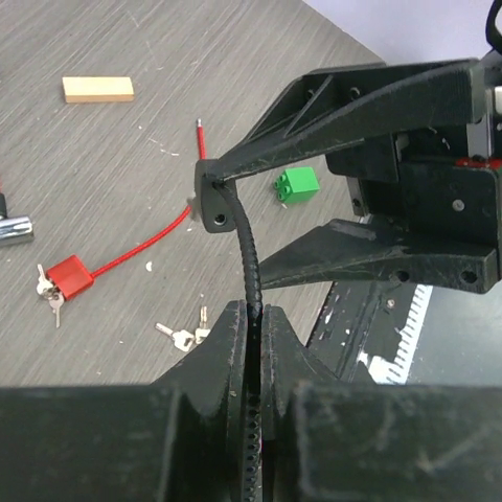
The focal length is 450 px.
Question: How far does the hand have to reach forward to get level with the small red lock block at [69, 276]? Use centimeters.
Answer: about 17.3cm

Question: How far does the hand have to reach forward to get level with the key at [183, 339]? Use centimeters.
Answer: about 14.6cm

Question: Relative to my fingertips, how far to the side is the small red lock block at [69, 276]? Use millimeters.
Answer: left: 174mm

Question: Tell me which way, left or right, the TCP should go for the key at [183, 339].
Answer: left

